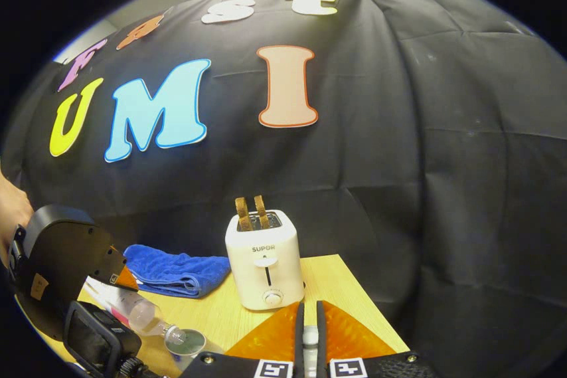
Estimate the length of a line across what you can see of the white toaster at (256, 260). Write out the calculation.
True span: about 12.2 cm
Edges: (230, 265), (299, 254)
Span in pixels = sqrt((299 - 230)^2 + (265 - 254)^2) = 70 px
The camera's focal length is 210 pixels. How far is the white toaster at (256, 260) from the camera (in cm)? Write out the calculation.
Distance = focal length * true span / span in pixels = 210 * 12.2 / 70 = 36.6 cm
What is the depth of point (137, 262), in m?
0.457
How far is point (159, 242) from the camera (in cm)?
52.0
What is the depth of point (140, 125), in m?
0.405
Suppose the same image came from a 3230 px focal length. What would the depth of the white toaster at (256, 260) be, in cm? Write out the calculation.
Distance = focal length * true span / span in pixels = 3230 * 12.2 / 70 = 562.9 cm
